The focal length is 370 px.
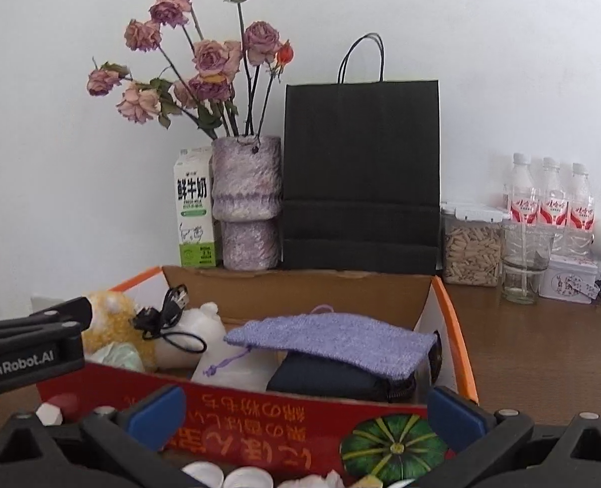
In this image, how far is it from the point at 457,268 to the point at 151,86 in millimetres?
608

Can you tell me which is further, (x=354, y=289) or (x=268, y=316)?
(x=268, y=316)

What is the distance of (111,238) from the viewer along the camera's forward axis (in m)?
0.90

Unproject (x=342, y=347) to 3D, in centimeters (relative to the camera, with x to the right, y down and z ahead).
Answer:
(2.7, 6.7, 23.6)

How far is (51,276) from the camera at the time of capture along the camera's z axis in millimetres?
1011

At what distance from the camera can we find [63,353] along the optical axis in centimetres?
12.4

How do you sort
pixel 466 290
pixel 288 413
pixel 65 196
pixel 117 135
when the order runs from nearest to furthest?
pixel 288 413 < pixel 466 290 < pixel 117 135 < pixel 65 196

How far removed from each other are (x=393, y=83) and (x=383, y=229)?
23.9cm

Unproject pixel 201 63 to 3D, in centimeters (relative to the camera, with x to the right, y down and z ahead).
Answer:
(-15.0, -28.0, 51.0)

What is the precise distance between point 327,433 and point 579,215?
62.3 cm

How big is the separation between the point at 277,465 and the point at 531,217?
1.905ft

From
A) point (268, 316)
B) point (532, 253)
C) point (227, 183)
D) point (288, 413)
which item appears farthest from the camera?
point (227, 183)

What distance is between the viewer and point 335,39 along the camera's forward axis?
648 mm

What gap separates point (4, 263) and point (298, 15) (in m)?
1.30

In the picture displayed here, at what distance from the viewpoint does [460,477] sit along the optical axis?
0.06 m

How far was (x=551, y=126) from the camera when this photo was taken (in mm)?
562

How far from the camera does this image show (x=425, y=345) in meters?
0.25

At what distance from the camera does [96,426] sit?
0.07 meters

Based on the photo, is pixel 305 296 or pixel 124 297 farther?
pixel 305 296

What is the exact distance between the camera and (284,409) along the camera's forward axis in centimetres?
18.1

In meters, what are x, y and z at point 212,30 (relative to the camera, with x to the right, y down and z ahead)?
(-0.190, -0.475, 0.711)

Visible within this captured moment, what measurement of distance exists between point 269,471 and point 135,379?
10.1cm
